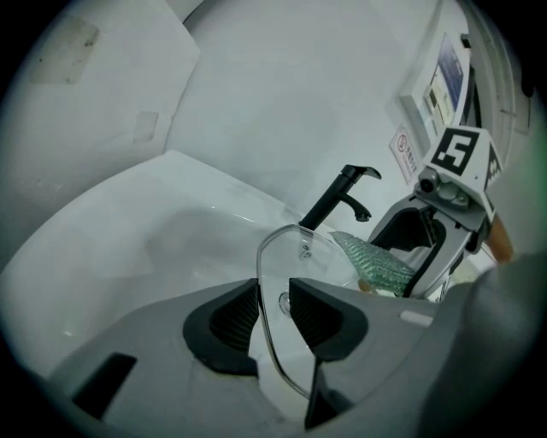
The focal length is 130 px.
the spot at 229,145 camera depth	27.0 cm
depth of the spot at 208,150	26.8 cm
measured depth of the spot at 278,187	34.5 cm
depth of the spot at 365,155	33.3 cm
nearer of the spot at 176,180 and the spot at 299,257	the spot at 176,180
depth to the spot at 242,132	26.0 cm
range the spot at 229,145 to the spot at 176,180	15.5 cm
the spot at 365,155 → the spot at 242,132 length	36.6 cm
